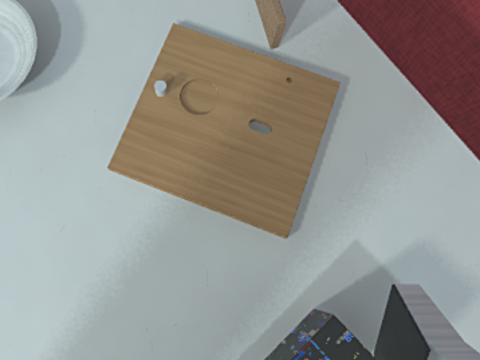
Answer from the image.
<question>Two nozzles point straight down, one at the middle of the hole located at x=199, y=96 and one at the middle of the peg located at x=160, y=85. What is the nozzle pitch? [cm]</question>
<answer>3.3</answer>
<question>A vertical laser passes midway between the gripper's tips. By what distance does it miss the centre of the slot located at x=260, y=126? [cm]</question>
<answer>14.6</answer>
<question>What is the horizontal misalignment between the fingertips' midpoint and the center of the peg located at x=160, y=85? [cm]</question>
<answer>16.6</answer>
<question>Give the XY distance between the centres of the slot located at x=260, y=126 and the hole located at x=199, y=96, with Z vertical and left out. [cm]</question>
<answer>5.9</answer>
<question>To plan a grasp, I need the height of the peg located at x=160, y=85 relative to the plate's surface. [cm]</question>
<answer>1.2</answer>
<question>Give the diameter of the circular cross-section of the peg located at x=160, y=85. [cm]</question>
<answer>1.0</answer>
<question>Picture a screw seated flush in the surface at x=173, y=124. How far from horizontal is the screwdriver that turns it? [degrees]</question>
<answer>90</answer>
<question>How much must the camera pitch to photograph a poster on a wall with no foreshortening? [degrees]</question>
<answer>77</answer>
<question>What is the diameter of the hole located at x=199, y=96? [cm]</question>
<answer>3.4</answer>
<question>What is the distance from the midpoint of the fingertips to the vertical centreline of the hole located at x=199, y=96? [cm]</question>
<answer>16.0</answer>
